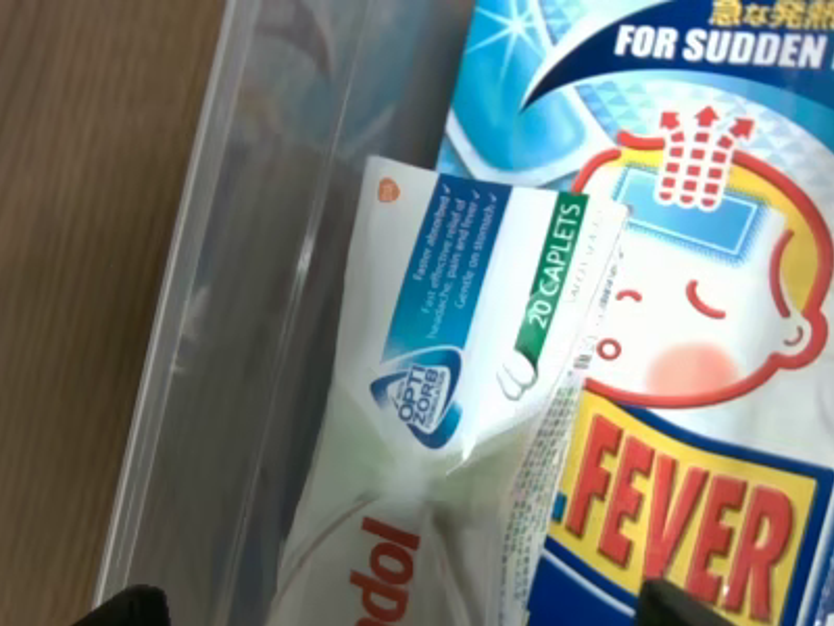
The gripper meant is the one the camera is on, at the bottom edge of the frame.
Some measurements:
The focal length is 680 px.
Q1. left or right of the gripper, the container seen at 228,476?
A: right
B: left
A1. B

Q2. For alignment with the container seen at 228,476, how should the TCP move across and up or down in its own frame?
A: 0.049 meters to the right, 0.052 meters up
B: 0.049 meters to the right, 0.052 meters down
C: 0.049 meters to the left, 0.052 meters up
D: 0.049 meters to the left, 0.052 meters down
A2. D

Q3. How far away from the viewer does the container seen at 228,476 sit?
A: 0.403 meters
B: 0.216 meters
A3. B

